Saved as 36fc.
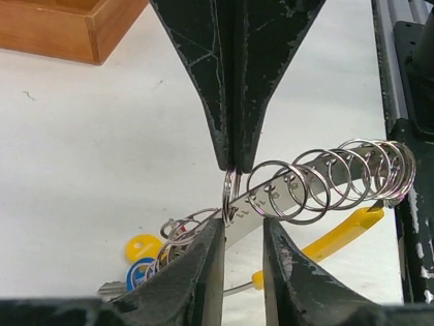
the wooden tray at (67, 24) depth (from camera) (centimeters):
36.3
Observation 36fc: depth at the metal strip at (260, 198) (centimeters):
14.3
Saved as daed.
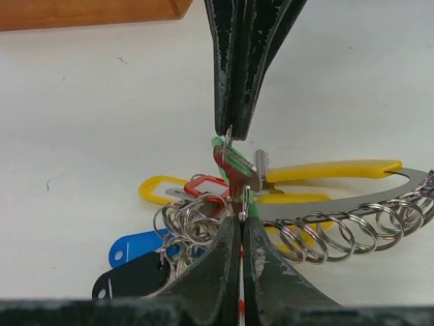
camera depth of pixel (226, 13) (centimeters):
12.0
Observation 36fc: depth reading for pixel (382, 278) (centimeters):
24.6
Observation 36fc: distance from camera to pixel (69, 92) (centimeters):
36.1
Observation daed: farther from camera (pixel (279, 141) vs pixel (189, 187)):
pixel (279, 141)
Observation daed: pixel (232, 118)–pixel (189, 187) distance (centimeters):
6.5
